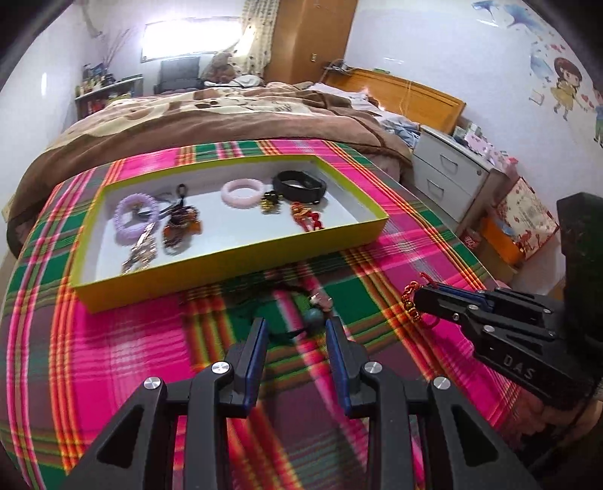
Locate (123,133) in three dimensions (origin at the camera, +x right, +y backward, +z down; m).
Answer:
(-0.549, -0.477, -0.407)

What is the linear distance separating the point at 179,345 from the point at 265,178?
22.2 cm

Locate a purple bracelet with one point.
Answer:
(134, 219)

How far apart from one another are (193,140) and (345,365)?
0.71m

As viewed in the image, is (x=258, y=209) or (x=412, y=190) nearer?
(x=258, y=209)

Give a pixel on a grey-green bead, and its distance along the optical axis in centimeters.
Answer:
[316,316], 15.3 centimeters

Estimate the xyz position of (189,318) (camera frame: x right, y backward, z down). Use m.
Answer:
(-0.075, -0.143, 0.038)

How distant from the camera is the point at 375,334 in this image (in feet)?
0.53

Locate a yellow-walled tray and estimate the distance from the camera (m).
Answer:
(241, 264), 0.164 m

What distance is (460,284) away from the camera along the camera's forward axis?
0.22 meters

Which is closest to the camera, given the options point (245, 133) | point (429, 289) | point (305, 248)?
point (429, 289)

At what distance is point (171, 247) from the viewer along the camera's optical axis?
0.18 metres

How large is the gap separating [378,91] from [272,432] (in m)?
2.03

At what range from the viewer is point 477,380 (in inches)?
5.43

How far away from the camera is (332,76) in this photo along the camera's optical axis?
1731 mm

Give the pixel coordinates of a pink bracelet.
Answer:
(241, 192)

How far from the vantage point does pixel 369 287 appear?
0.19 metres

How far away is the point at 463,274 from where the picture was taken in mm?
233

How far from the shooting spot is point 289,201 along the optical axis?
25.3 cm

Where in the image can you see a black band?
(300, 185)

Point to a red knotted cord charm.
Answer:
(409, 303)

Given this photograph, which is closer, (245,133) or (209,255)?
(209,255)

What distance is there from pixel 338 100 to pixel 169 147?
1.14 meters
